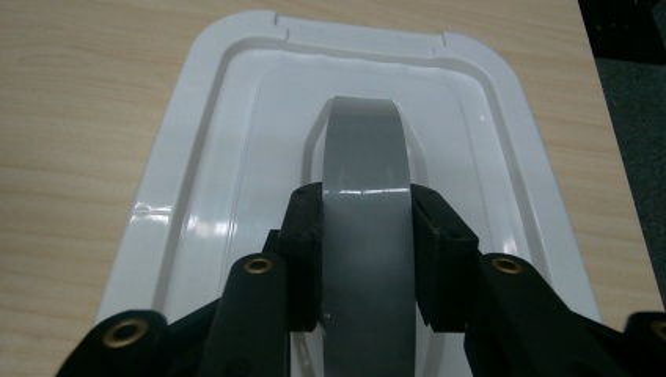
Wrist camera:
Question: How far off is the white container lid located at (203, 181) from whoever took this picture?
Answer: Approx. 160 mm

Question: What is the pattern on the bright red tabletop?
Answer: The tabletop isn't red; it's light wood-toned with a grain pattern.

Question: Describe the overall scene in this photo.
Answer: A black two-fingered gripper is holding a shiny grey, band-like object that looks like a roll of tape. Beneath it is a white plastic lid or tray with rounded corners, resting on a light wood-grain table. A dark area is visible beyond the table's edge at the right.

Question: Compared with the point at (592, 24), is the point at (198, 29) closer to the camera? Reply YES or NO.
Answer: YES

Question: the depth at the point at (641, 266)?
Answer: Approx. 150 mm

